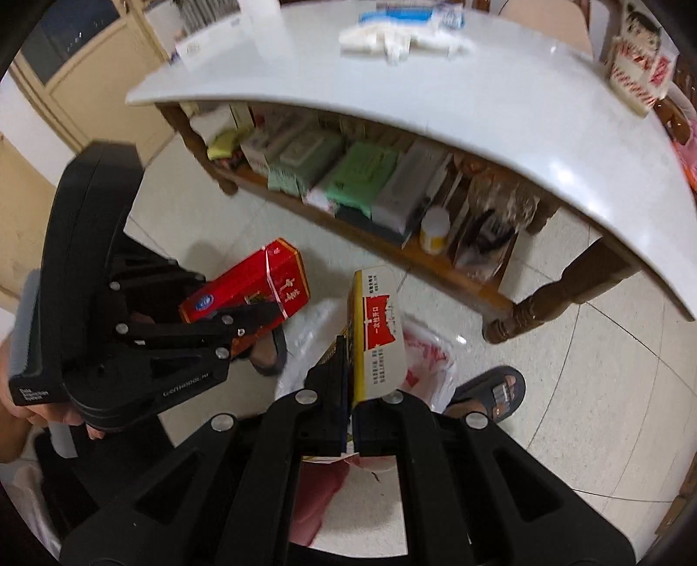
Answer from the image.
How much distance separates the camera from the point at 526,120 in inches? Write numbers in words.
Five inches
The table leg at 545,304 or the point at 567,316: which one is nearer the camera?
The table leg at 545,304
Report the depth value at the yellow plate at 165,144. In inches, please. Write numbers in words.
Not in view
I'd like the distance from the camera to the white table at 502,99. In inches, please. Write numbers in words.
Five inches
